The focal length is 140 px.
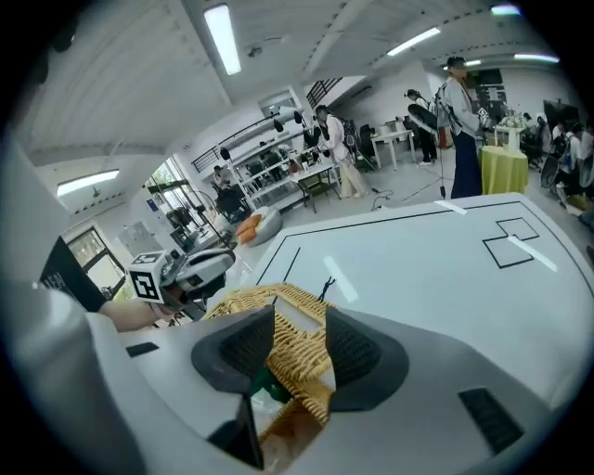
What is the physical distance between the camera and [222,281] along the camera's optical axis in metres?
0.270

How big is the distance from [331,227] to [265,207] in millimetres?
2571

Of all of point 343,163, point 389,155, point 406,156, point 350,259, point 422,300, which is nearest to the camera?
point 422,300

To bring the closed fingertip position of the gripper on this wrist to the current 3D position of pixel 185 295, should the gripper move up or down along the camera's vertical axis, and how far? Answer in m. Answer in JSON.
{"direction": "down", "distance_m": 0.051}

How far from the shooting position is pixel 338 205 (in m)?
2.352

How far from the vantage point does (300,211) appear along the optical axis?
2.816m

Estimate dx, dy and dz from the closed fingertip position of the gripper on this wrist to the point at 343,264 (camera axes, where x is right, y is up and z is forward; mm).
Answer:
(95, -1, 164)

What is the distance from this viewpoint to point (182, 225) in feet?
13.069

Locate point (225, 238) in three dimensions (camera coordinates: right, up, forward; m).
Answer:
(-1.793, -0.021, 3.165)

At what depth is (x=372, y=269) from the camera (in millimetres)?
232

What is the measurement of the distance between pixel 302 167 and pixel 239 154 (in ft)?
18.749

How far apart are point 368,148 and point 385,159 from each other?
808mm

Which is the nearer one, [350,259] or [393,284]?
[393,284]

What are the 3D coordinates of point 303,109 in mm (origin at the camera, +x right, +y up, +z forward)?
(86, 2710, 2344)

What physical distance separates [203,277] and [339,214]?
2.095 metres

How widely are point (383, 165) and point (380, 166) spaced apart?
81 mm

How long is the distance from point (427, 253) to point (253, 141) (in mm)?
8069

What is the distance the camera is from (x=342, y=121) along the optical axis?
162.1 centimetres

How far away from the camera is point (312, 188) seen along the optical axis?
8.654ft

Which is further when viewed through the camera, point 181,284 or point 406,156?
point 406,156

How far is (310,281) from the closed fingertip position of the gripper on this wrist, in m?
0.173

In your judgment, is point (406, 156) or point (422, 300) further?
point (406, 156)

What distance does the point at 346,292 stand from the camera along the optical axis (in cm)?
22.3

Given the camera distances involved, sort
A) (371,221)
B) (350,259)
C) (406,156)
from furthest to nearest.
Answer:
(406,156) → (371,221) → (350,259)

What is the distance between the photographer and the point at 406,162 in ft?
8.719

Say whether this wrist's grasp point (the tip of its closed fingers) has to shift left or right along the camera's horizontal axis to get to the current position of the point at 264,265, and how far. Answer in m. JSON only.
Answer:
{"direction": "left", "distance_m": 0.094}

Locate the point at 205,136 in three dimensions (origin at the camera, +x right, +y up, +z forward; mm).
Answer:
(-5042, 5421, 5668)
